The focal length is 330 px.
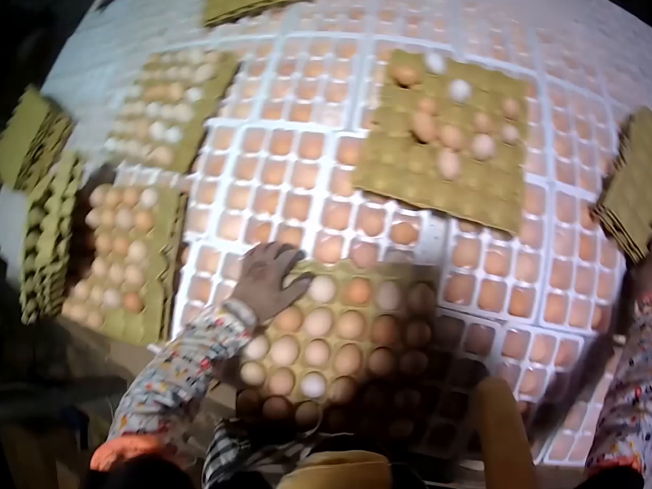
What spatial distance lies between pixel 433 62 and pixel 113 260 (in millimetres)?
676

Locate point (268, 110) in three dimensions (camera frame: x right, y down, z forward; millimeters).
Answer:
(-106, -258, 585)

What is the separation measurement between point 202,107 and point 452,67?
1.592 ft

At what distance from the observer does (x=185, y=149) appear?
57.7cm

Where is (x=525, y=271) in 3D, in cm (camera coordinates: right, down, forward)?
(34.7, 4.6, 48.6)

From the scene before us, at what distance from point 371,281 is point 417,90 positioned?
1.080 ft

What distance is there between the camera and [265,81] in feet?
1.965

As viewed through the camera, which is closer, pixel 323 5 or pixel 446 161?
pixel 446 161

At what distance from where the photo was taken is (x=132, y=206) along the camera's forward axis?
0.513 metres

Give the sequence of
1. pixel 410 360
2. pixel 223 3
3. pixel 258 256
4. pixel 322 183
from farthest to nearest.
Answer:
1. pixel 223 3
2. pixel 322 183
3. pixel 258 256
4. pixel 410 360

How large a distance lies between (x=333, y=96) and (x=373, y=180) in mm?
199

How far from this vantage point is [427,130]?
0.474 metres

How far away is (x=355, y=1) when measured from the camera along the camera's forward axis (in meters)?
0.603

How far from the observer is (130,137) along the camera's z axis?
595mm

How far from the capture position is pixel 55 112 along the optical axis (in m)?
0.634

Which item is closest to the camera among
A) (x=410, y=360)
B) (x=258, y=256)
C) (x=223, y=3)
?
(x=410, y=360)

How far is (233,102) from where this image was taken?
2.000 feet

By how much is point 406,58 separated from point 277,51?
27.8 cm

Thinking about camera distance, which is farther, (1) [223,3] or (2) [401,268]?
(1) [223,3]

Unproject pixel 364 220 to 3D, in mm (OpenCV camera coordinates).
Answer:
(63, -39, 533)

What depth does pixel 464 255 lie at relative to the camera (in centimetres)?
53.6

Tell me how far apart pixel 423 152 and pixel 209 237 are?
399 millimetres
